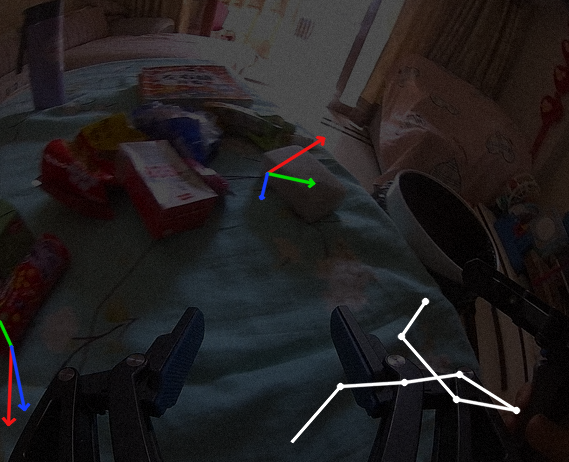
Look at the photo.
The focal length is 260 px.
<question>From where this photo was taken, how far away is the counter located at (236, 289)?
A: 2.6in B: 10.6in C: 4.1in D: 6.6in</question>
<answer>D</answer>
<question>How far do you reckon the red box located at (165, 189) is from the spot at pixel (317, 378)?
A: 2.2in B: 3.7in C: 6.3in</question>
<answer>C</answer>
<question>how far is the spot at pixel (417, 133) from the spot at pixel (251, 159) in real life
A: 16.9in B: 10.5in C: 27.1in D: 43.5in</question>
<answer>D</answer>
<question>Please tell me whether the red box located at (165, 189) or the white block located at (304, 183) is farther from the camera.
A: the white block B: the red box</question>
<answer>A</answer>
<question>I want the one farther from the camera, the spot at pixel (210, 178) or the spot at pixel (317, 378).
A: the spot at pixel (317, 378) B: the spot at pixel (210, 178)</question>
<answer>B</answer>
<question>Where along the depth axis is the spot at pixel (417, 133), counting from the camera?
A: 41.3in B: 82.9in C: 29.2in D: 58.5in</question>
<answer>A</answer>
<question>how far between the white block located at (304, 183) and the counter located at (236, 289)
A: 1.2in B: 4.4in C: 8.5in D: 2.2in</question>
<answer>B</answer>
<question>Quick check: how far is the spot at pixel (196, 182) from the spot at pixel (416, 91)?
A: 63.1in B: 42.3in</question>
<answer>A</answer>
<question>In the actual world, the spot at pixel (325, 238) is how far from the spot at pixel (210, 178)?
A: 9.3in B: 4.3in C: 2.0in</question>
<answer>B</answer>
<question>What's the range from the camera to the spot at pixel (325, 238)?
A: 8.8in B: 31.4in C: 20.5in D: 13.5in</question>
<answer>A</answer>
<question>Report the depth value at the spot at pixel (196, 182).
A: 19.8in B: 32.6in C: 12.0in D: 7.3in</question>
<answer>D</answer>
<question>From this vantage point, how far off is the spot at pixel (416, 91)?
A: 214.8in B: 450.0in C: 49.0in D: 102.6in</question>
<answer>C</answer>
